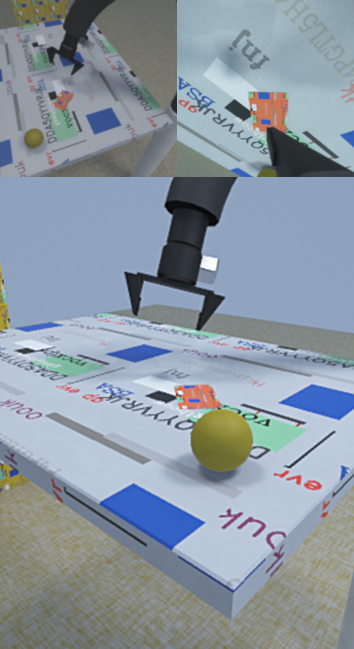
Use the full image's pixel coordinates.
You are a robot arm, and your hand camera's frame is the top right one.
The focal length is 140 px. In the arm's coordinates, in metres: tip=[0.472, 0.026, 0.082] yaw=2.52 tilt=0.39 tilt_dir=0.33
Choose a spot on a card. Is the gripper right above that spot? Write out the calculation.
Card: pixel (268, 110)
Spot straight below the gripper: (239, 76)
Error right in the picture ≈ 0.041 m
Error up in the picture ≈ -0.054 m
Picture right, in the arm's axes = (cos(yaw), sin(yaw)) = (cos(2.52), sin(2.52)) = (-0.813, 0.582)
Picture up, in the arm's axes = (-sin(yaw), cos(yaw)) = (-0.582, -0.813)
Move = error right × picture right + error up × picture up = 0.041 × (-0.813, 0.582) + (-0.054) × (-0.582, -0.813) = (-0.002, 0.068) m
Target = tip + move = (0.472, 0.026) + (-0.002, 0.068) = (0.470, 0.094) m
Distance to move = √((-0.002)² + 0.068²) = 0.068 m
Lined up (within 0.02 m)? 0.068 ≥ 0.02, so no
